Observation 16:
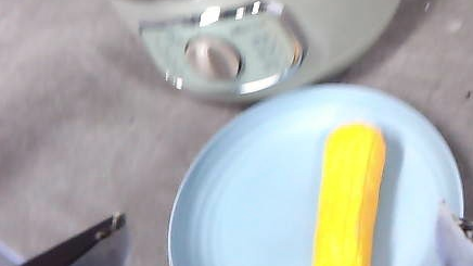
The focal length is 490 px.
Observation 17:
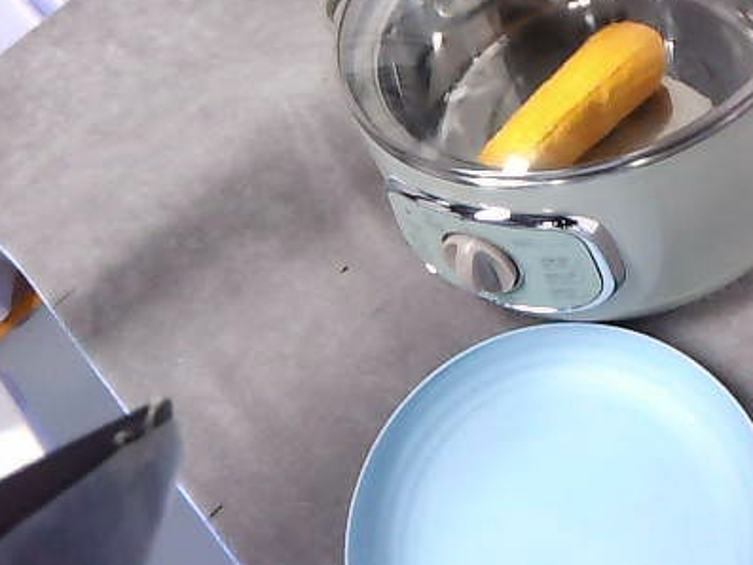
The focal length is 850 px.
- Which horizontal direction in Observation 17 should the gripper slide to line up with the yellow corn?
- Right.
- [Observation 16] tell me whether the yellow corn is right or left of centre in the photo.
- Right.
